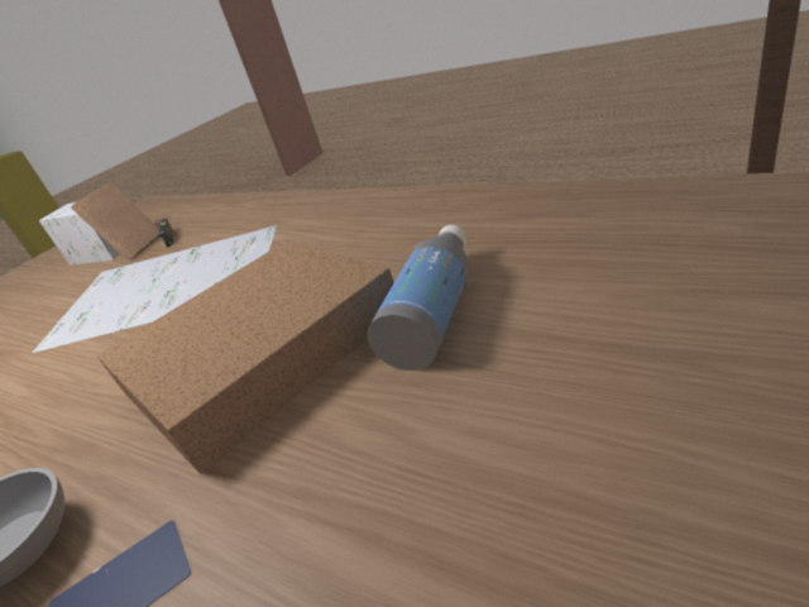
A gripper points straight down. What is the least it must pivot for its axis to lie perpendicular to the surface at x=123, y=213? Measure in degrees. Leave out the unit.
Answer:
65
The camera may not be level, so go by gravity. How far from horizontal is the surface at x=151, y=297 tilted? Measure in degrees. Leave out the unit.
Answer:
0
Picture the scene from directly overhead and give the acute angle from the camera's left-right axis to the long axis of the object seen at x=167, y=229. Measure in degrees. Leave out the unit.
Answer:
70
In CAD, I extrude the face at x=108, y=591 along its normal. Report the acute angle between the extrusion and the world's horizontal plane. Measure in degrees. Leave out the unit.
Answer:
90
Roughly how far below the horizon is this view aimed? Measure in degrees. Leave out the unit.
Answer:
33
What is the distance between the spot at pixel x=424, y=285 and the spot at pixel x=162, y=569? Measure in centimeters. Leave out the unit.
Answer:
27.9
